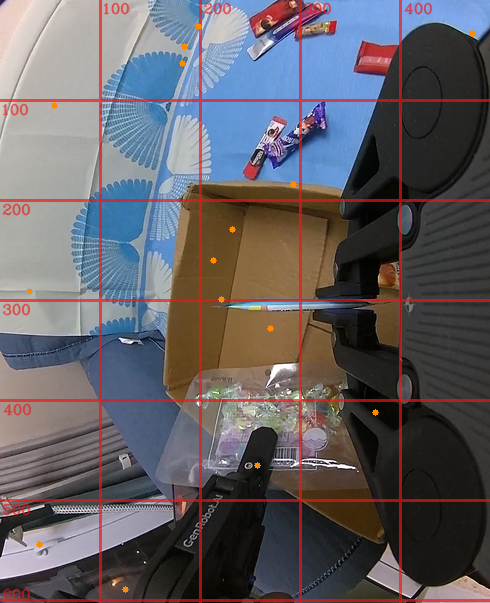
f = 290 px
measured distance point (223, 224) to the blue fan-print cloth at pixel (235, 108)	22 cm.
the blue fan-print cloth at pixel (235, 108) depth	39 cm.
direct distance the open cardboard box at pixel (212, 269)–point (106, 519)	97 cm.
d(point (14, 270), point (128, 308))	26 cm.
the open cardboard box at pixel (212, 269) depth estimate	37 cm.
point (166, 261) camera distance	56 cm.
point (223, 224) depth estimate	35 cm.
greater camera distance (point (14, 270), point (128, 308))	Point (128, 308).
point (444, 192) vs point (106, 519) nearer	Point (444, 192).
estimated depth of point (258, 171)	38 cm.
